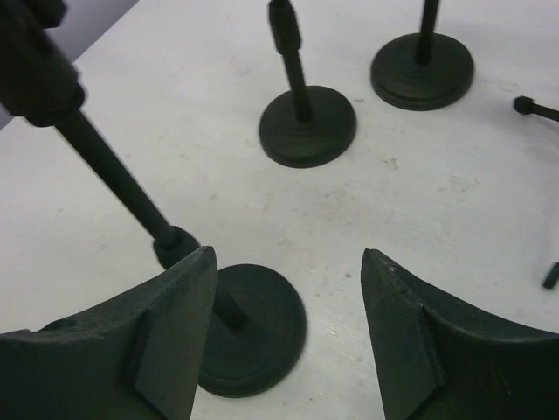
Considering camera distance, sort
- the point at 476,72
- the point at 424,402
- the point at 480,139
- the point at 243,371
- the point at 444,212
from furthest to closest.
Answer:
the point at 476,72, the point at 480,139, the point at 444,212, the point at 243,371, the point at 424,402

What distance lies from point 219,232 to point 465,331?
0.332 m

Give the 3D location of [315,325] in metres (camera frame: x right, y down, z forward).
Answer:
(0.031, 0.097, 0.318)

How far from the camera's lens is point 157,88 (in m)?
0.523

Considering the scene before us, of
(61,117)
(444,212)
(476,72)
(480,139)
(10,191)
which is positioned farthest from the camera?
(10,191)

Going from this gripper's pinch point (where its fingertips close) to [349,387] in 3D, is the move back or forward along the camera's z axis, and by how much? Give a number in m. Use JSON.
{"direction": "forward", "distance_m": 0.139}

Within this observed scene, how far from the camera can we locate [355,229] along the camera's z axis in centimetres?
35.5

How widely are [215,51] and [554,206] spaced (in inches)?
17.89

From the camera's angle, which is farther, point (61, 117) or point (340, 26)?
point (340, 26)

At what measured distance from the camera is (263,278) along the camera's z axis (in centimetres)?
34.0

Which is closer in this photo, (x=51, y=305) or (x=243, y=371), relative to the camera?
(x=243, y=371)

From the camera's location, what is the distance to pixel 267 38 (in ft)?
1.731

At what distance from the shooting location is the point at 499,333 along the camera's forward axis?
65 mm

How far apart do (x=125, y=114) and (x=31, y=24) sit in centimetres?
42.4

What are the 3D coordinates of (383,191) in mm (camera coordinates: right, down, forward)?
(102, -18, 369)

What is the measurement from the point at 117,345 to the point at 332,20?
54.4 centimetres

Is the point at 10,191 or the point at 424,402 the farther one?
the point at 10,191

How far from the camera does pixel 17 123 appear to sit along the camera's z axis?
1.811ft

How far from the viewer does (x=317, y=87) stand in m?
0.438

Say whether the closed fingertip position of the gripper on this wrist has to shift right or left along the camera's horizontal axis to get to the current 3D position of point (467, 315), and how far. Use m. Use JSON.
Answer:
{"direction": "right", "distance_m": 0.038}

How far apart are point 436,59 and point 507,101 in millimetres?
89

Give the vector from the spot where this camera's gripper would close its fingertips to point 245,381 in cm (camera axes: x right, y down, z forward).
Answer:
(-3.0, 11.6, 14.9)

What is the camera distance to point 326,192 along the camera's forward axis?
1.253ft

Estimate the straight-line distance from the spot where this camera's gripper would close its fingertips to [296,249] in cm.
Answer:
20.9

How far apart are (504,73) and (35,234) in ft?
1.831

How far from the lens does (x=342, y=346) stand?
305mm

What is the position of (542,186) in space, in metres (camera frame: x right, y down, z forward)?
(0.242, -0.021, 0.334)
